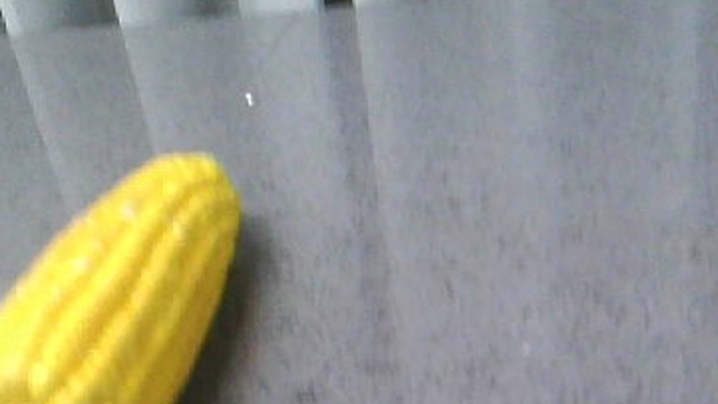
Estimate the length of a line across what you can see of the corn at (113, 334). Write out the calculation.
Physical span ≈ 4.9 cm
Endpoints: (17, 282), (187, 375)
Span in the image = √((187 − 17)² + (375 − 282)²) = 194 px
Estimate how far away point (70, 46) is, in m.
0.693
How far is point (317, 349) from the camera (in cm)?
30.4
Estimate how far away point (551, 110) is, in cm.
47.7
